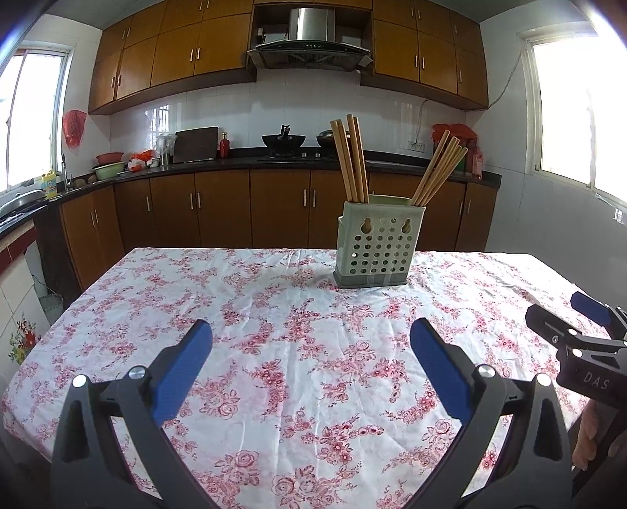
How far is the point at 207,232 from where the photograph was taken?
5.102 ft

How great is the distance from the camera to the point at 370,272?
390 millimetres

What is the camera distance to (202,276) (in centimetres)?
40.0

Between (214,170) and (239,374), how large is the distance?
1454mm

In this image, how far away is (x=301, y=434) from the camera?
167 millimetres

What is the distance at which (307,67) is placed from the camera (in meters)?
1.563

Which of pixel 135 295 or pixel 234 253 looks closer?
pixel 135 295

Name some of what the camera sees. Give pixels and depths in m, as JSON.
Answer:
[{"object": "pale green utensil holder", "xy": [377, 244], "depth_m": 0.371}, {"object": "flowered tablecloth", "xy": [274, 313], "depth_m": 0.324}]

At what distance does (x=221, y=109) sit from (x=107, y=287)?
195.2 cm

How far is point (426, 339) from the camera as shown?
0.309 feet

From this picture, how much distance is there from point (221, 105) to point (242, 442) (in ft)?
7.356

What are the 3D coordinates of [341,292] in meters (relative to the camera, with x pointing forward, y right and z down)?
(0.382, 0.046, 0.059)

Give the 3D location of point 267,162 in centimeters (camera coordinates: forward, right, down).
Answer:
(140.7, -27.9, -57.9)

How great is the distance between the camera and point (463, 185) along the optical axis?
1.506m

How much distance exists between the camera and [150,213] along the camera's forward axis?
1.460 metres

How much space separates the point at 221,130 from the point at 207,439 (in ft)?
7.099

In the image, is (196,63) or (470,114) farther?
(470,114)

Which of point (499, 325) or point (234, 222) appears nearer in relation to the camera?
point (499, 325)
